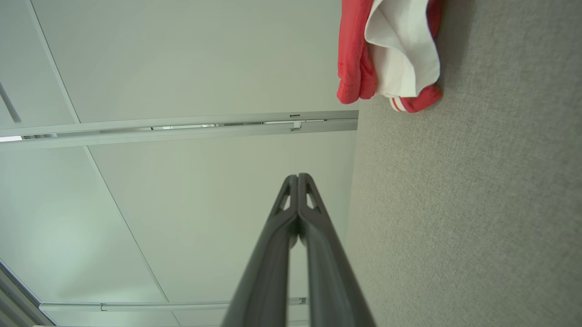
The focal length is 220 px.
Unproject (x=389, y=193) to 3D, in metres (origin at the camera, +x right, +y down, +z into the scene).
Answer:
(0.112, 0.035, 0.252)

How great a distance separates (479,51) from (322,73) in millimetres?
590

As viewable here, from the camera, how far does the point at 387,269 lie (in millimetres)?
277

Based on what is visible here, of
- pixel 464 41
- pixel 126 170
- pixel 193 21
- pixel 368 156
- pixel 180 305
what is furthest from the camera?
pixel 180 305

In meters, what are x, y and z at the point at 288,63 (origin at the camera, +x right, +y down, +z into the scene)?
(-0.006, -0.295, 0.665)

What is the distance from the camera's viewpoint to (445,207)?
17.0 centimetres

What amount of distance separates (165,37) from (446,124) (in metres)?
0.71

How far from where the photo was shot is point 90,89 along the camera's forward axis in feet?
2.08

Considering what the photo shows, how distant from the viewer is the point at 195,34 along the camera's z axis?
0.61 metres

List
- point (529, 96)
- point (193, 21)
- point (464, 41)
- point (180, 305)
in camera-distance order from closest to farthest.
point (529, 96)
point (464, 41)
point (193, 21)
point (180, 305)

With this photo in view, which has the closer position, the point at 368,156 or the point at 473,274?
the point at 473,274

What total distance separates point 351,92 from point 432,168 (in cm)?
9.7

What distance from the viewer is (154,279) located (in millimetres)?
1001

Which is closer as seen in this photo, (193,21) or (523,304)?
(523,304)

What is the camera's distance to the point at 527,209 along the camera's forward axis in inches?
4.48

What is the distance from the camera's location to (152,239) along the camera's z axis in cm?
90.2

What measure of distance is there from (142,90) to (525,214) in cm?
82.7

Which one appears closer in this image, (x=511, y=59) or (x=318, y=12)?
(x=511, y=59)

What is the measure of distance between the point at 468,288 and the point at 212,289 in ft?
3.83

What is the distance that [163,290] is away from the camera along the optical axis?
1.04 metres

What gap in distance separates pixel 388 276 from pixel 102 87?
0.85m

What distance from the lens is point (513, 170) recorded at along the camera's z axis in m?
0.12

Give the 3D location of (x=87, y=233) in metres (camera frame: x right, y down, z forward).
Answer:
(-0.805, 0.284, 0.848)
